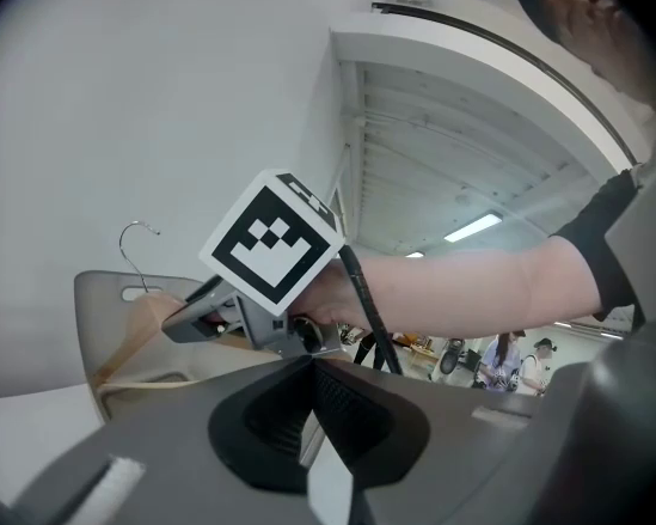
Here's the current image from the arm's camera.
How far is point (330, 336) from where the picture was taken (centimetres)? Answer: 17.4cm
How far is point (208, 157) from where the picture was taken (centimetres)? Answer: 43.3cm
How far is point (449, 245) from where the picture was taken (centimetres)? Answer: 345.8cm
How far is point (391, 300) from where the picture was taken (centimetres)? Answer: 15.6cm
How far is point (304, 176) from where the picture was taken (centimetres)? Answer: 112.3cm
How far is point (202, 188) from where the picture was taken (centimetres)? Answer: 45.7cm
